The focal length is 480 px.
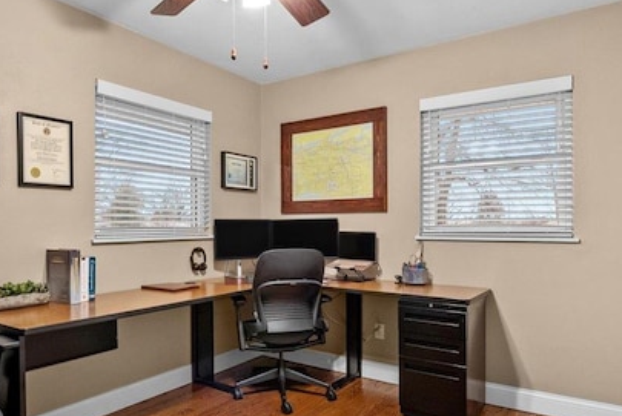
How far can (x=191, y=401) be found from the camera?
10.2 feet

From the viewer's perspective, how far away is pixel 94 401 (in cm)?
273

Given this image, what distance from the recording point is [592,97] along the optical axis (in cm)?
322

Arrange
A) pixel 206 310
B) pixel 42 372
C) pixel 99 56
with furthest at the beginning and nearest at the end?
pixel 206 310
pixel 99 56
pixel 42 372

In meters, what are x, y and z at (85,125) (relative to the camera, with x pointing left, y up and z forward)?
(1.41, 0.52, 2.82)

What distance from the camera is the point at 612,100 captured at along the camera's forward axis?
3.17 meters

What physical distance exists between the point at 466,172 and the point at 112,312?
258 cm

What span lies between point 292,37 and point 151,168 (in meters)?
1.36

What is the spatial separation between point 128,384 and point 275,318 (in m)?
1.09

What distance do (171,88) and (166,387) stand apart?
2.20 m

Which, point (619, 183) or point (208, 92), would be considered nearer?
point (619, 183)

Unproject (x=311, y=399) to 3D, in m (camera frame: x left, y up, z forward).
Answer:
(0.01, -1.33, 3.25)

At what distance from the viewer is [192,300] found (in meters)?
2.67

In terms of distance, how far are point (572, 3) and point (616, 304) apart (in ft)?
5.96

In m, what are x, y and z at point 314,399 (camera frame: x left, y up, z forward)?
(-0.01, -1.33, 3.25)

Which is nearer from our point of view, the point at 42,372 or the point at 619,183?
the point at 42,372

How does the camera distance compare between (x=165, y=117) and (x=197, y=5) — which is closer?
(x=197, y=5)

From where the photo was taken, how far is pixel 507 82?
345 centimetres

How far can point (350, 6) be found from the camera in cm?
301

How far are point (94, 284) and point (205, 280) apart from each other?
43.4 inches

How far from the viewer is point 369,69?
395cm

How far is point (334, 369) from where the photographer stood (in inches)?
157

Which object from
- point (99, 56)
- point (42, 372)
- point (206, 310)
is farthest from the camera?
point (206, 310)
